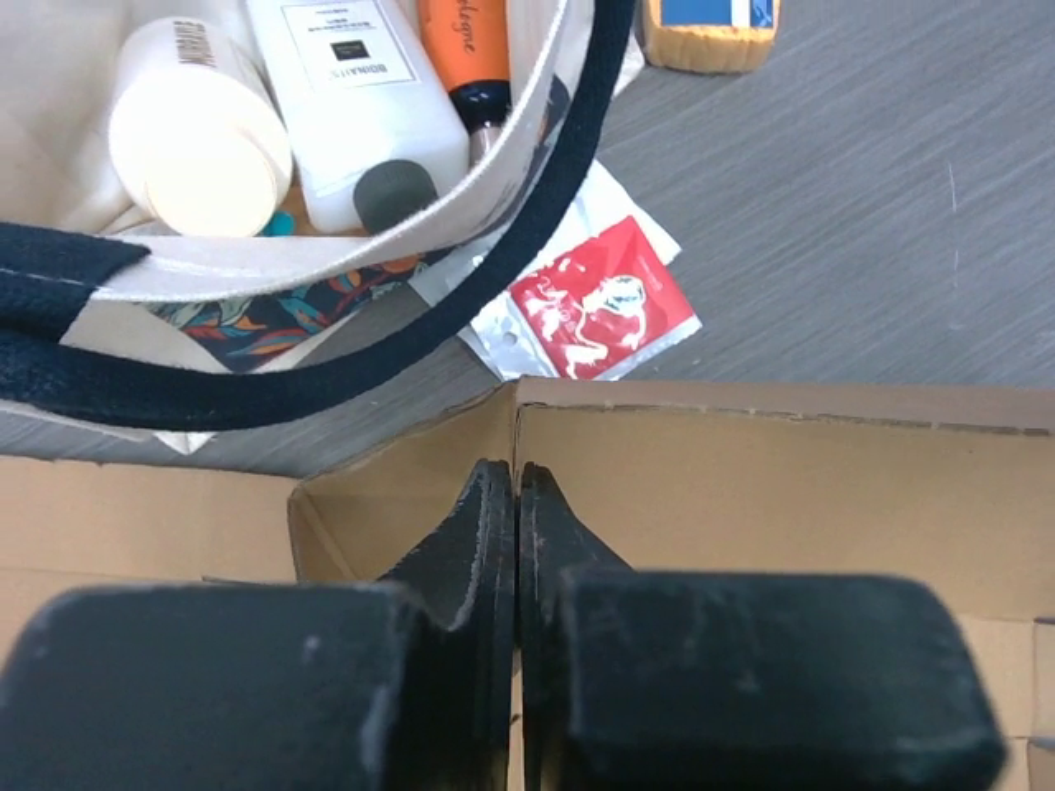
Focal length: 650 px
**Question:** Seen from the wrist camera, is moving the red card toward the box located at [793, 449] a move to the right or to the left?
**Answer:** right

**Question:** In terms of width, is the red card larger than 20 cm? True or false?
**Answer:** false

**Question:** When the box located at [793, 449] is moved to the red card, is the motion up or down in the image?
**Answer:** up

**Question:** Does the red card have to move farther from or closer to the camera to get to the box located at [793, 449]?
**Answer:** closer

